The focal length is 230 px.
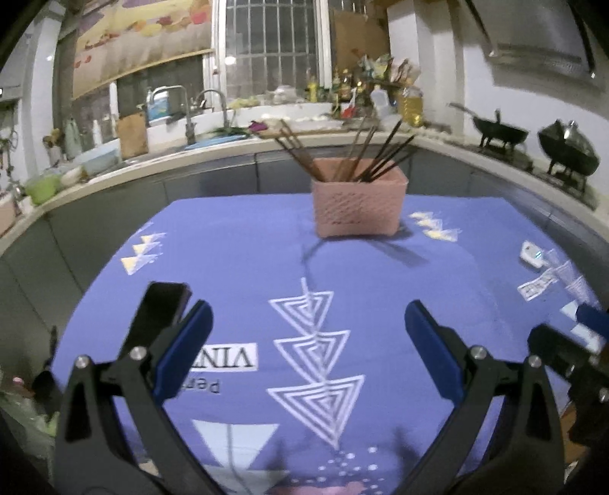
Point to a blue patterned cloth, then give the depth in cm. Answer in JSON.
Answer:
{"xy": [247, 263], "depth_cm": 35.9}

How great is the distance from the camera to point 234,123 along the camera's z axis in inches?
45.50

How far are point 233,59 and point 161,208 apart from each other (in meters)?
1.093

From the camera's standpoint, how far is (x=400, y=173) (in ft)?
1.276

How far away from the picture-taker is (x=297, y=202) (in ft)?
1.806

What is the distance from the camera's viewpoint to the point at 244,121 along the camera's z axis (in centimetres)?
117.2

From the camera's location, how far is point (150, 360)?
6.2 cm

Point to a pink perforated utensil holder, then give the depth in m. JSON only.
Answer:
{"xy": [359, 202], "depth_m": 0.376}

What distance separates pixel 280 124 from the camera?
114.8cm

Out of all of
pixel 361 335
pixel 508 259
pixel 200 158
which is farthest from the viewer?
pixel 200 158

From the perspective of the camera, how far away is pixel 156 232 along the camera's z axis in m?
0.446

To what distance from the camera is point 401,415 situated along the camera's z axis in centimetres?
16.9

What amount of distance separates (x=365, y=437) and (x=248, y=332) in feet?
0.573

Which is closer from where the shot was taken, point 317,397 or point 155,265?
point 317,397

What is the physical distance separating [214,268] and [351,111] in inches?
49.48

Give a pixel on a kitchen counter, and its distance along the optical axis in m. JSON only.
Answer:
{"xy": [228, 150], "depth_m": 0.785}

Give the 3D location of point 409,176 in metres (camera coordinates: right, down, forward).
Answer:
(0.513, -0.327, 1.083)

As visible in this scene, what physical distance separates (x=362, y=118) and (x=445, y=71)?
697mm

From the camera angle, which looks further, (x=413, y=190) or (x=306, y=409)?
(x=413, y=190)

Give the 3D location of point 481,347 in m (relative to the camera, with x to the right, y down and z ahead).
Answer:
(0.064, 0.039, 0.062)
